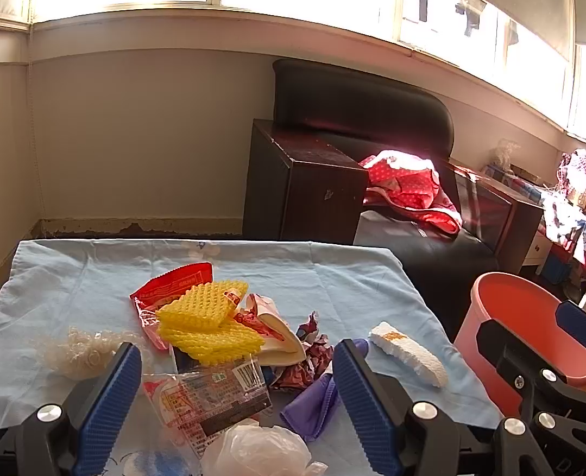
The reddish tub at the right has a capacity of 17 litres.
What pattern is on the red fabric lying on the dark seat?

Light polka dots

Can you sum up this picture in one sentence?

A gripper reaches toward a pile of colourful wrappers, plastic and other small items on a cloth-covered table, with a dark seat and a reddish tub nearby.

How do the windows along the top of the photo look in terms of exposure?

Very bright, overexposed

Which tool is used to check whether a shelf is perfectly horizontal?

A spirit level

Find the distance between pixel [426, 40] and the camera. [m] Answer in JSON.

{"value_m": 1.390}

Give me the depth of the light blue cloth at [69, 289]. [m] Answer in JSON.

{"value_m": 0.314}

From the viewpoint of this shot, is the point at [253, 462] under 0.3 m away? Answer in JSON.

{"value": true}

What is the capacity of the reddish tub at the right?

17 litres

depth of the red wrapper at [169, 283]
[m] Answer in JSON.

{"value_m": 0.326}

